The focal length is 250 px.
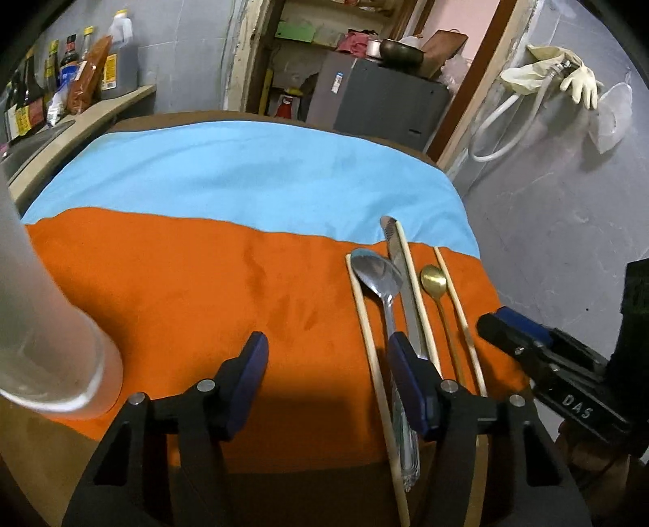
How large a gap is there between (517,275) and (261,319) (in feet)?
2.509

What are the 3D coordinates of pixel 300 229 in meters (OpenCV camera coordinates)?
(-0.019, -0.033, 0.183)

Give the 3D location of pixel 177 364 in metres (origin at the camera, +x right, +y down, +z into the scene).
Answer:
(-0.074, 0.045, 0.103)

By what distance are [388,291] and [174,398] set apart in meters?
0.136

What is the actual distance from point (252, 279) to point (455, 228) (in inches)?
8.68

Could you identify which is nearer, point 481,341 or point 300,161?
point 481,341

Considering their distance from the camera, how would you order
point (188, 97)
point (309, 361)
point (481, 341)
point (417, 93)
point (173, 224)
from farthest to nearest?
point (417, 93) > point (188, 97) > point (481, 341) > point (173, 224) > point (309, 361)

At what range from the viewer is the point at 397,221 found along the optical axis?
21.8 centimetres

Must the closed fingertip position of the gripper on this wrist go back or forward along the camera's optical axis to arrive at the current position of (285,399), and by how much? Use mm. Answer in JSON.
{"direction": "back", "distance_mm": 21}

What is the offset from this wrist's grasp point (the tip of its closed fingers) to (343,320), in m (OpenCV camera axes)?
(0.011, -0.007, 0.016)

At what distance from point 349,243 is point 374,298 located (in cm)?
5.1

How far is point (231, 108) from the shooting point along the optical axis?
518 mm

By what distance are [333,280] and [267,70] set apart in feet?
5.128

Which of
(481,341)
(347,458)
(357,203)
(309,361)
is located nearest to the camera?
(347,458)

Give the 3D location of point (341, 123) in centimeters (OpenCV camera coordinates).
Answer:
(6.5, -63.0, 91.2)

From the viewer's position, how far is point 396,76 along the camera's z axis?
0.744 m

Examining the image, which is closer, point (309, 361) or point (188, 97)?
point (309, 361)

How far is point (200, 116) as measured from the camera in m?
0.226

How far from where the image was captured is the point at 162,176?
0.530 ft

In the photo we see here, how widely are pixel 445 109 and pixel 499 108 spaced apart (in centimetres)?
55.6

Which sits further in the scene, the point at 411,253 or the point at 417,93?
the point at 417,93

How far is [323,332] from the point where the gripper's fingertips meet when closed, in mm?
8

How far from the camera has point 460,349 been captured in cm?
16.0

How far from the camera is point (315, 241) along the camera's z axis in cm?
17.9

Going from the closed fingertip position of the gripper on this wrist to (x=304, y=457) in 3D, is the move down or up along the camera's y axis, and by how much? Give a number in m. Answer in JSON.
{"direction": "down", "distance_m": 0.051}

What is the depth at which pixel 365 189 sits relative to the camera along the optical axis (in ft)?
0.749

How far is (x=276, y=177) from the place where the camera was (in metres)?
0.201
